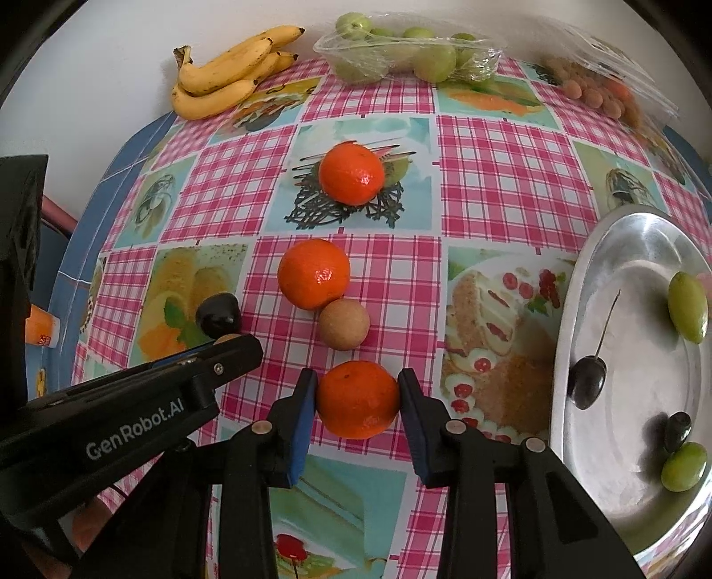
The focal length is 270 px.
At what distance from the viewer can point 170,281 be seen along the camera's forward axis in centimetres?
18.9

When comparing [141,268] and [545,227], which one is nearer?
[545,227]

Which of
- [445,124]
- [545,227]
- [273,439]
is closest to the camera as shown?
[273,439]

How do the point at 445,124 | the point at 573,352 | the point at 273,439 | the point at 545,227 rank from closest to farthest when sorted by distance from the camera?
the point at 273,439
the point at 573,352
the point at 545,227
the point at 445,124

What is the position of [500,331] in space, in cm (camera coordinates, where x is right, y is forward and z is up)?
(7.6, 12.7, -1.3)

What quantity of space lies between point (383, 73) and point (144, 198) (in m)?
0.310

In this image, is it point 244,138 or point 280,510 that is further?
point 244,138

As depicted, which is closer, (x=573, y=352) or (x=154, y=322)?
(x=573, y=352)

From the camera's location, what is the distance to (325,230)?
167mm

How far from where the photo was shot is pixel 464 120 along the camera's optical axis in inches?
6.75

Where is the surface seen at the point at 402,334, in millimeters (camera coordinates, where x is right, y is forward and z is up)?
(24, 139, -15)

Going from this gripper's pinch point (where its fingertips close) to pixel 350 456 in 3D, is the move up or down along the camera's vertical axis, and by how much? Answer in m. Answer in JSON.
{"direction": "down", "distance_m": 0.041}

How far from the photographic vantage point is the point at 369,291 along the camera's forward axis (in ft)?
0.491

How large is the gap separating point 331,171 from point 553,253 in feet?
0.462

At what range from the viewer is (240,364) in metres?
0.118

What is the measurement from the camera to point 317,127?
7.91 inches

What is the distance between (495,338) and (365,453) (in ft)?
0.293

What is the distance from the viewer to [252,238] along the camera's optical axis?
0.180 meters

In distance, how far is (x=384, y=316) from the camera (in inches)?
5.66

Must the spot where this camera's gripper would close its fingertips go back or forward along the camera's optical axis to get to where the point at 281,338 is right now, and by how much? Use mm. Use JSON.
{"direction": "forward", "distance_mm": 24}

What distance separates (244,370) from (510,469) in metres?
0.118

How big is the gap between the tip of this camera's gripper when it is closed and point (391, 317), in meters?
0.038

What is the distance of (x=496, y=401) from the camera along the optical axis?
4.63 inches

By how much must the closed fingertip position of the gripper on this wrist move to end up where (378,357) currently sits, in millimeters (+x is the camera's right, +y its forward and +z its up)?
(11, 9, 10)

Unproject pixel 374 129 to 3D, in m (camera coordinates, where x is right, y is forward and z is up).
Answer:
(0.016, 0.186, 0.141)

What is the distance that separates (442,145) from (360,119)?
0.076 metres

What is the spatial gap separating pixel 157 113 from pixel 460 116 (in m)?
0.596
